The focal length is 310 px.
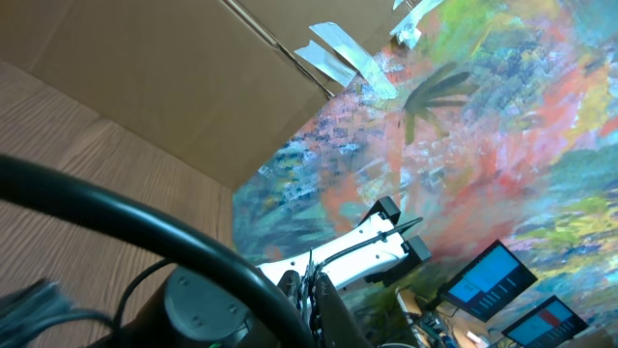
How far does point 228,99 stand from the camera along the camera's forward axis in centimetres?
84.8

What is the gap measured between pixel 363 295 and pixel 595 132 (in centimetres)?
115.3

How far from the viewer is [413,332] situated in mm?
1327

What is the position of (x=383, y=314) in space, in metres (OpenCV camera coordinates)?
(0.349, 0.661, 1.476)

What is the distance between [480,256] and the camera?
1402 mm

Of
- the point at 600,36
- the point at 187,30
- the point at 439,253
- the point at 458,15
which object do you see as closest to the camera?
the point at 187,30

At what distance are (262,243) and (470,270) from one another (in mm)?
947

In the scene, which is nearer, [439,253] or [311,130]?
[311,130]

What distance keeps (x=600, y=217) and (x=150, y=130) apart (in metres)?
1.989

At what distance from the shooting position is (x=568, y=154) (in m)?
1.220

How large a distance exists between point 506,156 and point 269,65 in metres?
0.949

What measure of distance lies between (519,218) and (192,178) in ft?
4.612

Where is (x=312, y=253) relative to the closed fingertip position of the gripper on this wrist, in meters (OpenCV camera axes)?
(0.004, 0.057, 0.265)

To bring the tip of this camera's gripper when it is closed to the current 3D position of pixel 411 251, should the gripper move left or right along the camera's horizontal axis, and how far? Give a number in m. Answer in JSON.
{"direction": "right", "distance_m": 0.128}

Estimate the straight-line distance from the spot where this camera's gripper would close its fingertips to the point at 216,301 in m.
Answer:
0.139

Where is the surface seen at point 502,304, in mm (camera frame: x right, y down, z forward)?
(943, 637, 1521)

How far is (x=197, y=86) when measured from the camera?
81.3 cm

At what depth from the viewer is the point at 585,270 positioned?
5.928ft

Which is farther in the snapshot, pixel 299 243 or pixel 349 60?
pixel 299 243

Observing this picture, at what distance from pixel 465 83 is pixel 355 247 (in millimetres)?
821

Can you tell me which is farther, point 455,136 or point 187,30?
point 455,136

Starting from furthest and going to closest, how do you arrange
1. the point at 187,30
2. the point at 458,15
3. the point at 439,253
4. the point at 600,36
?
1. the point at 439,253
2. the point at 600,36
3. the point at 458,15
4. the point at 187,30

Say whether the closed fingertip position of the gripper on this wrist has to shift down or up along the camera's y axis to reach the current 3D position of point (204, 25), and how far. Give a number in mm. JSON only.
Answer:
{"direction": "up", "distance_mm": 384}

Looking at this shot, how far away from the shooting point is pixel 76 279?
50.7 cm

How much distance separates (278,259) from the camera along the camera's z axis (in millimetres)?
1300

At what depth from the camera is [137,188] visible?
2.406 ft

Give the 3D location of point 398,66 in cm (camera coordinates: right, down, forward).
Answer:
(25.3, -31.0, 89.6)
